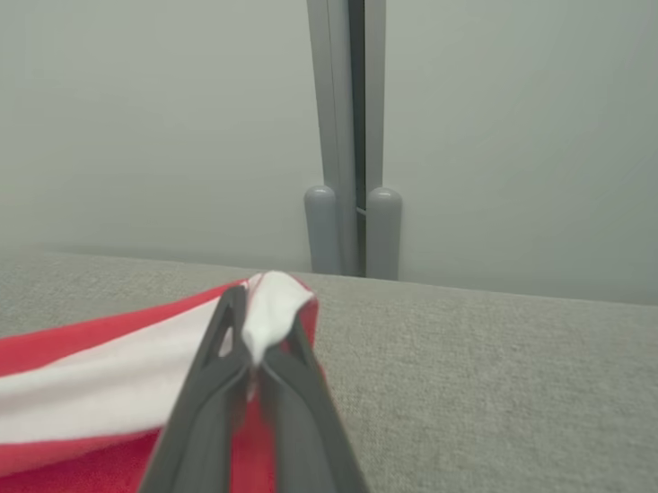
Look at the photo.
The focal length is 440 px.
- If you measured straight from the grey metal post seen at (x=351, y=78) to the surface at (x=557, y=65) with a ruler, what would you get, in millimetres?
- My estimate is 176 mm.
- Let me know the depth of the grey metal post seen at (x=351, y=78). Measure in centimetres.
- Depth: 46.4 cm.
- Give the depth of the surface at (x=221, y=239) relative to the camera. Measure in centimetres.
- 62.1 cm, roughly.
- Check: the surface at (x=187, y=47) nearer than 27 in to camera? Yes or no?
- yes
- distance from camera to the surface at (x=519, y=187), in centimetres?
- 49.0 cm, roughly.
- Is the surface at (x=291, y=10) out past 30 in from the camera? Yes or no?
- no
